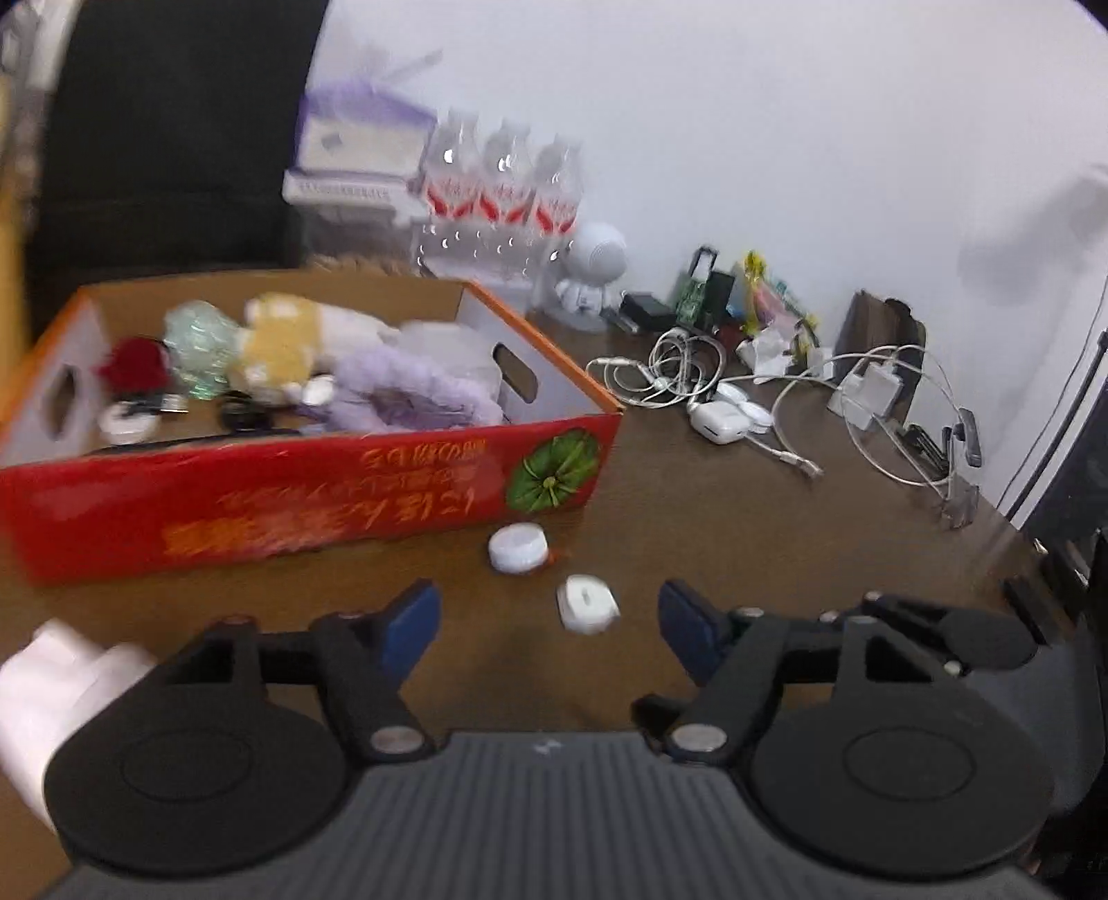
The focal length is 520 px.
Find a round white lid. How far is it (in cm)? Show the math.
Pixel: (518, 549)
Opposite edges: (488, 555), (547, 542)
Apparent size = √((547 - 488)² + (555 - 542)²) = 60 px
Physical size ≈ 3.1 cm
Depth = focal length · physical size / apparent size = 520 · 3.1 / 60 = 26.9 cm
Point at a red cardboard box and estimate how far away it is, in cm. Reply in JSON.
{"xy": [291, 496], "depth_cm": 20.0}
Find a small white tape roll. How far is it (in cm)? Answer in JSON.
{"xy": [587, 604], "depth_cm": 24.8}
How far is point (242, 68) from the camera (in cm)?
26.1
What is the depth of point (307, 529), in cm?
21.6
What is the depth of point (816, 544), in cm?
36.6
